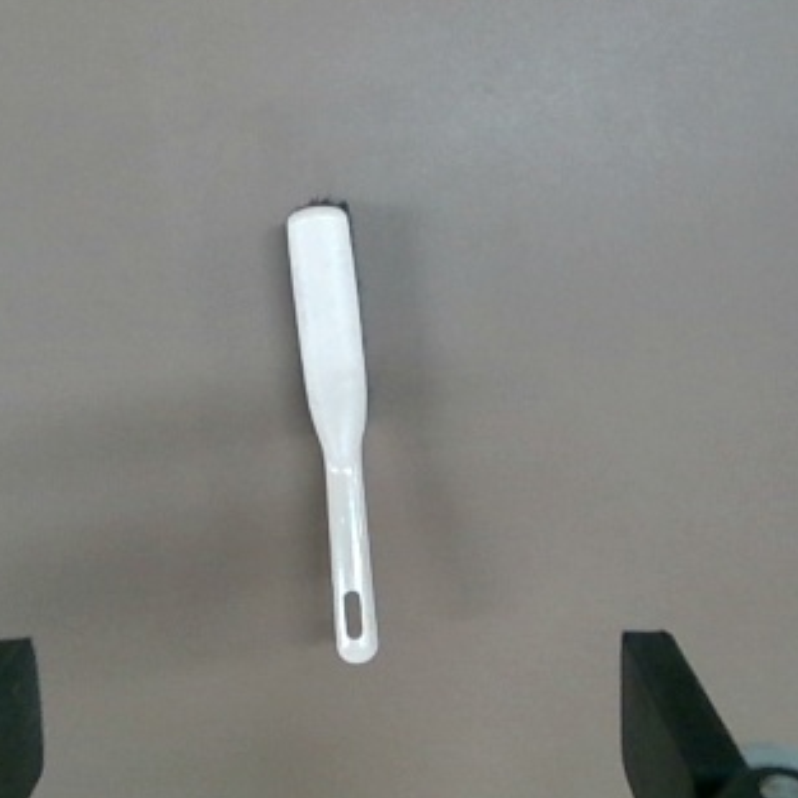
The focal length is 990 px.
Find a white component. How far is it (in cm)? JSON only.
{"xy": [319, 230], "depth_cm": 59.6}
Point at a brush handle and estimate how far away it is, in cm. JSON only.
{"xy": [348, 503], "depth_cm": 61.6}
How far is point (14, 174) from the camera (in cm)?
64.3
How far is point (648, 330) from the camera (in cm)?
64.6
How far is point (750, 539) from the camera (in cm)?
65.7
